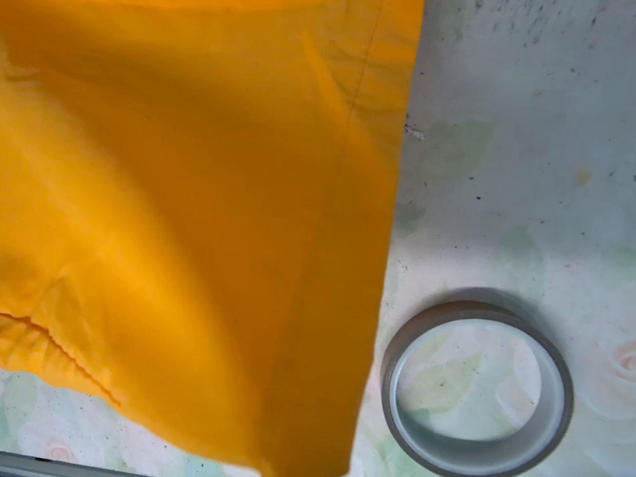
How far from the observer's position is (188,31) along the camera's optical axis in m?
0.173

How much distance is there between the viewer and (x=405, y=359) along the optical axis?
178 mm

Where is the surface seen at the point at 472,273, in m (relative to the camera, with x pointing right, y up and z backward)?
(0.081, -0.018, -0.182)

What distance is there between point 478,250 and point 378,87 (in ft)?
0.305

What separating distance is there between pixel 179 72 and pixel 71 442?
10.47 inches

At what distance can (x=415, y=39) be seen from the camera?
165 millimetres

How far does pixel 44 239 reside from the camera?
196mm

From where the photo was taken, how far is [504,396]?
189 mm

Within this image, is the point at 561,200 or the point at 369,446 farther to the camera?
the point at 369,446

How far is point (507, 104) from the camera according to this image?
17.0 cm

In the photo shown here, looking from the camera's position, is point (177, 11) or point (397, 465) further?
point (397, 465)

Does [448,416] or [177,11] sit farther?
[448,416]

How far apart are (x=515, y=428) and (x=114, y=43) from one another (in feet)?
0.982

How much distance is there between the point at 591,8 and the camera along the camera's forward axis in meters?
0.162

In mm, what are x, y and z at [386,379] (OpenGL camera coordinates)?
(37, -73, -182)

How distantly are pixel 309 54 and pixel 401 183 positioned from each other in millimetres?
77

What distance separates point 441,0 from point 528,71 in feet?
0.171

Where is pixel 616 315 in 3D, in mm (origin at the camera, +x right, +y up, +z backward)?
(148, -36, -176)

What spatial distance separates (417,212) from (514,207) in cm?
4.6

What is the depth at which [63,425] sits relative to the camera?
233 millimetres

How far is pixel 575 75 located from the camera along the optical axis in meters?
0.165
